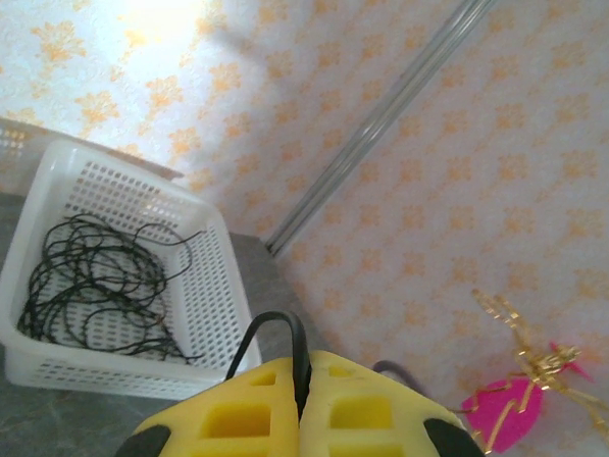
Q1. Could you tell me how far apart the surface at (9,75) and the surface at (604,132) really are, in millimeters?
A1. ~826 mm.

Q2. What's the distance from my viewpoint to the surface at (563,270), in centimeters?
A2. ~61.9 cm.

